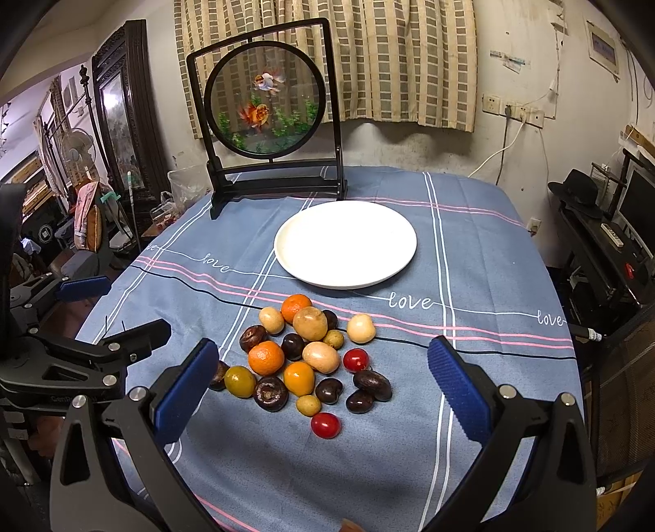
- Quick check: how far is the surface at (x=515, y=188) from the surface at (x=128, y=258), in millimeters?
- Roughly 2677 millimeters
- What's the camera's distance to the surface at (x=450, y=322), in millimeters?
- Roughly 315 millimeters
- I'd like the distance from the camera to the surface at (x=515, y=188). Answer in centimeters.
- Roughly 96.6 centimeters
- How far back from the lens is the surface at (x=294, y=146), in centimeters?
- Roughly 54.3 centimeters
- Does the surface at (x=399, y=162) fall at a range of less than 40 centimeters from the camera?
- No
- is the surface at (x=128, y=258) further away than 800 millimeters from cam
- Yes
